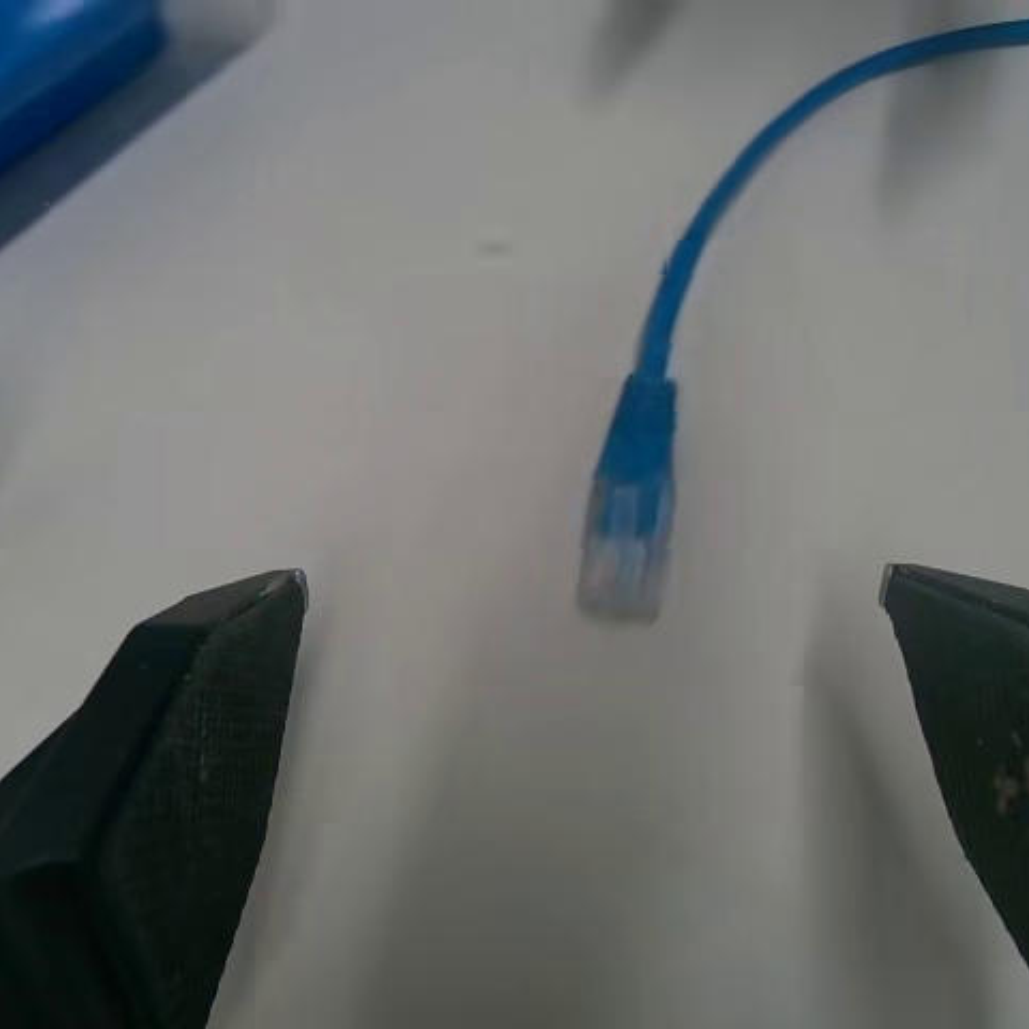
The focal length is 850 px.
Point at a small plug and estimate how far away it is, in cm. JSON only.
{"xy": [627, 534], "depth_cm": 12.7}
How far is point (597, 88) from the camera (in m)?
0.20
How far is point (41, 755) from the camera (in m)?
0.06
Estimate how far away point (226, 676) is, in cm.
7.8
